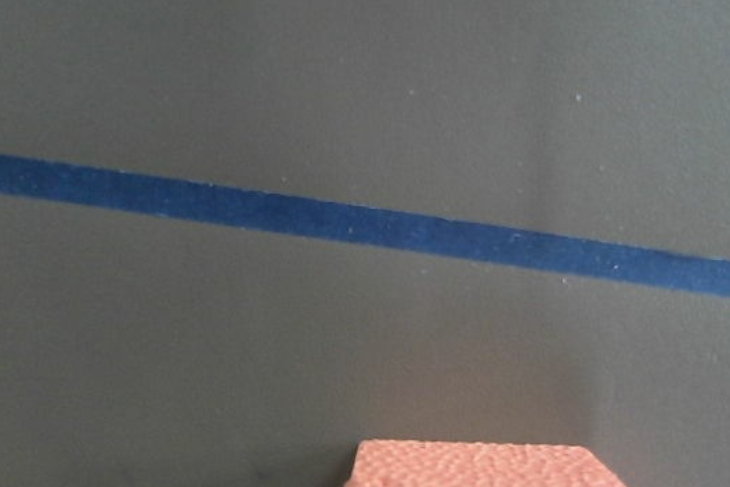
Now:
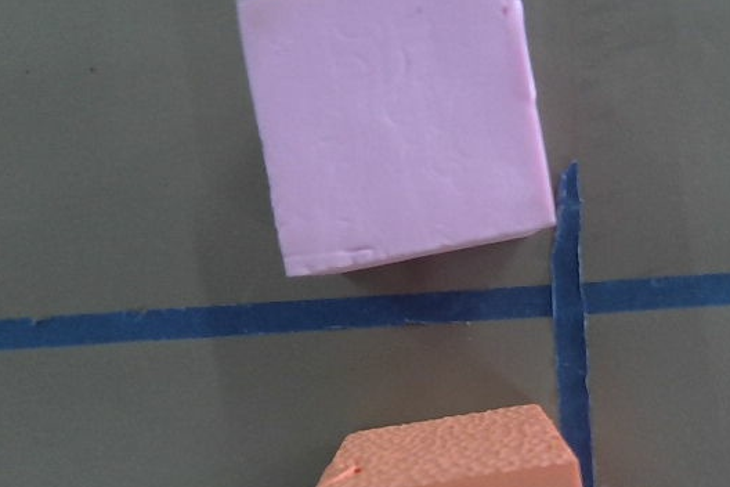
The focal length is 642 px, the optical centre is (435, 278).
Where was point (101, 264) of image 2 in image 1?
out of view
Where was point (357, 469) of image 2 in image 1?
moved
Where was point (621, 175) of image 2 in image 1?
out of view
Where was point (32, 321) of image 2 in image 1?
out of view
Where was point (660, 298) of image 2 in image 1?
out of view
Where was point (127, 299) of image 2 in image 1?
out of view
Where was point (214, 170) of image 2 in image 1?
out of view
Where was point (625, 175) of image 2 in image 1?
out of view
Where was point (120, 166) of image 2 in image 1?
out of view
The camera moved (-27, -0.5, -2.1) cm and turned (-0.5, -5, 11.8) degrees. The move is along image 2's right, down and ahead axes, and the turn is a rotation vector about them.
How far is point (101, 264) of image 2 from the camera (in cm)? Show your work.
Same point in image 1: out of view, so can't triangulate
Estimated depth ≈ 19.8 cm
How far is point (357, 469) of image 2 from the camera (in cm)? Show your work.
Same point in image 1: it moved, so can't triangulate
Estimated depth ≈ 15.9 cm
